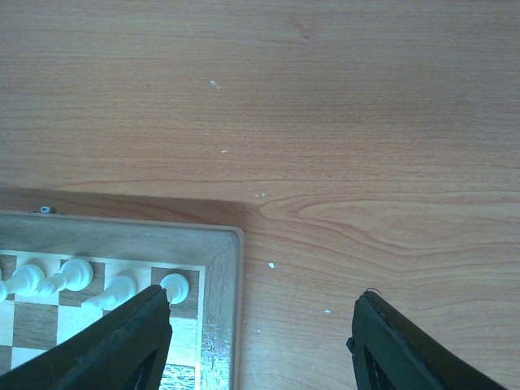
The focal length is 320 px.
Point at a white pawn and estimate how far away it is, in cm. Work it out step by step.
Location: (75, 275)
Edges: (48, 295), (89, 264)
Size in pixels = √((89 − 48)² + (295 − 264)²) = 51 px
Real size ≈ 2.9 cm
Distance from the camera = focal length × real size ÷ size in pixels = 320 × 2.9 ÷ 51 = 18.2 cm
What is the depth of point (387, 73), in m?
0.204
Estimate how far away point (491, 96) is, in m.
0.198
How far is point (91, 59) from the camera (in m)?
0.224
